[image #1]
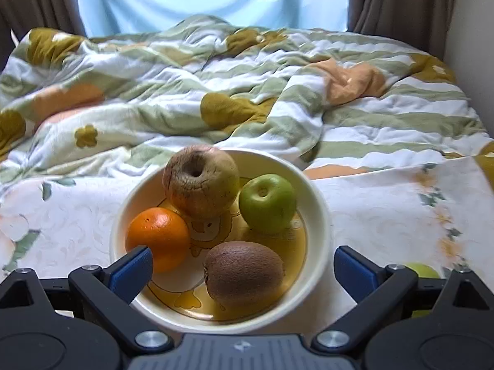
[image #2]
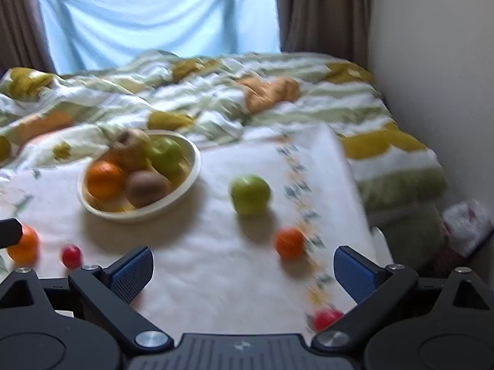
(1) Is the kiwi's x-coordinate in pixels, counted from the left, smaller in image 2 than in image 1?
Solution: yes
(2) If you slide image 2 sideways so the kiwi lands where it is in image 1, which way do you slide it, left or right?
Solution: right
